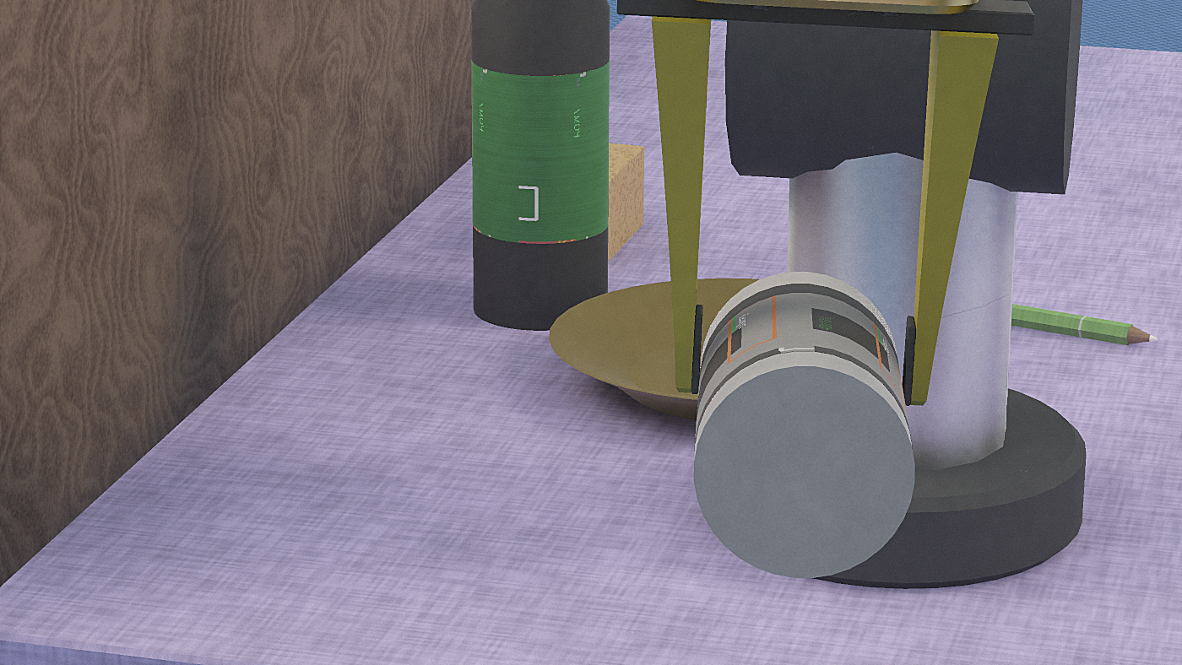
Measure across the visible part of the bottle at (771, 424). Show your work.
Real size ≈ 5.3 cm
Endpoints: (696, 424), (908, 424)
Size in the image = 908 - 696 = 212 px
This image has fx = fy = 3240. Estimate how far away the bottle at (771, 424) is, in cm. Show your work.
Depth = focal length * real size / size in the image = 3240 * 5.3 / 212 = 81.0 cm
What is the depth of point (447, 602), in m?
1.141
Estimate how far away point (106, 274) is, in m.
1.365
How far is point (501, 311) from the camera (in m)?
1.421
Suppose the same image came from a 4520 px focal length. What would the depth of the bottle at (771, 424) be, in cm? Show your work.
Depth = focal length * real size / size in the image = 4520 * 5.3 / 212 = 113.0 cm
